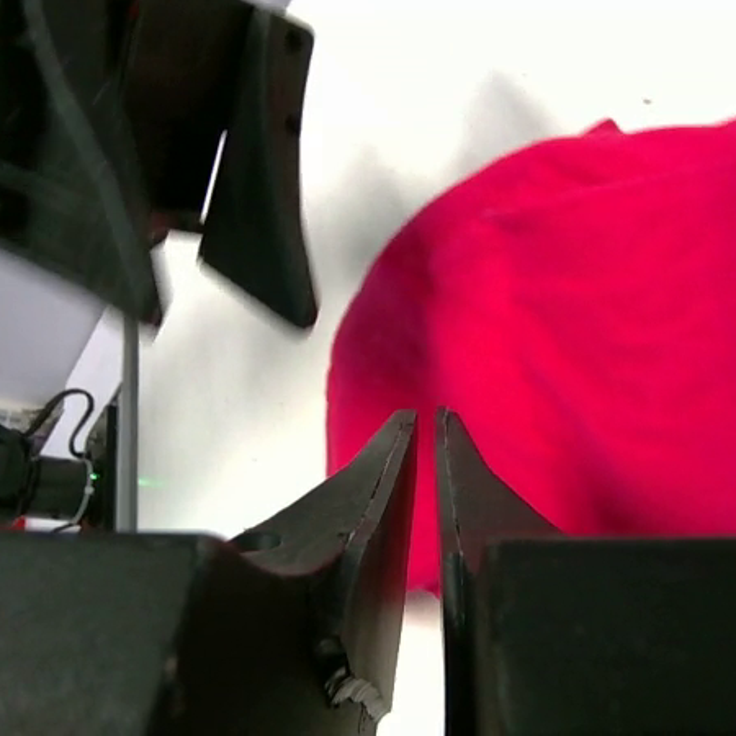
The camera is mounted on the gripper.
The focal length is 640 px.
In the photo, the red cloth near (601, 298) is found to the right of the gripper.
